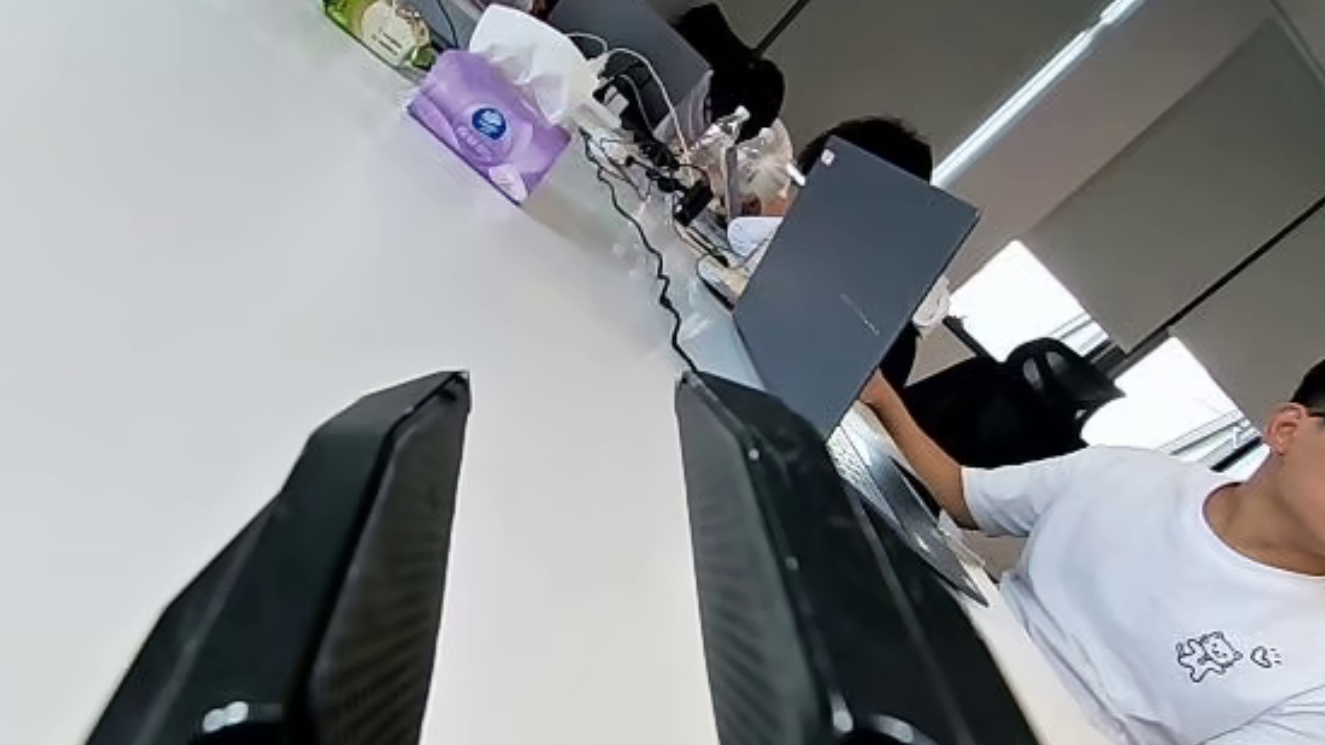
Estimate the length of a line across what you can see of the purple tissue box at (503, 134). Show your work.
Real span ≈ 11.0 cm
Opposite edges: (431, 73), (546, 171)
Span in pixels = √((546 - 431)² + (171 - 73)²) = 151 px
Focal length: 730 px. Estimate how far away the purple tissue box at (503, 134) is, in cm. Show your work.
Depth = focal length · real span / span in pixels = 730 · 11.0 / 151 = 53.2 cm
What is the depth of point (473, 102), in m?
0.549
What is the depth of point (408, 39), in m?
0.601
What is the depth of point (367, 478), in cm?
6.9
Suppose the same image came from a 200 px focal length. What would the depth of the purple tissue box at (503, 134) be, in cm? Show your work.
Depth = focal length · real span / span in pixels = 200 · 11.0 / 151 = 14.6 cm
